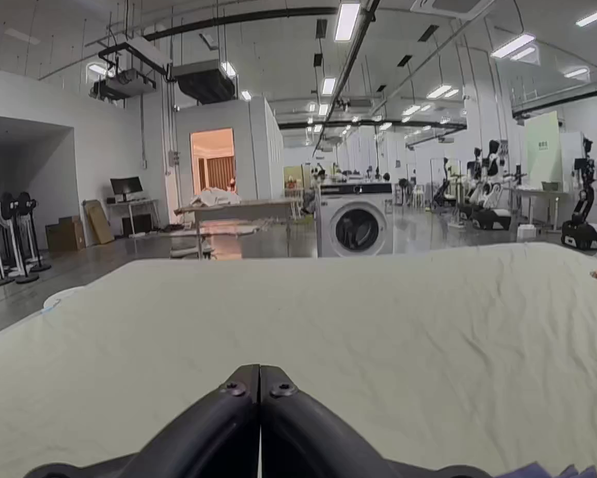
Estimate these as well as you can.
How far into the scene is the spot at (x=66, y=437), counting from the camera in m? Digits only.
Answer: 0.23
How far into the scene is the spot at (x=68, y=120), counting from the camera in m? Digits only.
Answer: 3.93
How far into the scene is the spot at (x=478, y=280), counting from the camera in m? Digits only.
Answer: 0.76
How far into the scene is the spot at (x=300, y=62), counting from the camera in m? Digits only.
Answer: 8.31
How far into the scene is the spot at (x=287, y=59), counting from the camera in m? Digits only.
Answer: 8.23
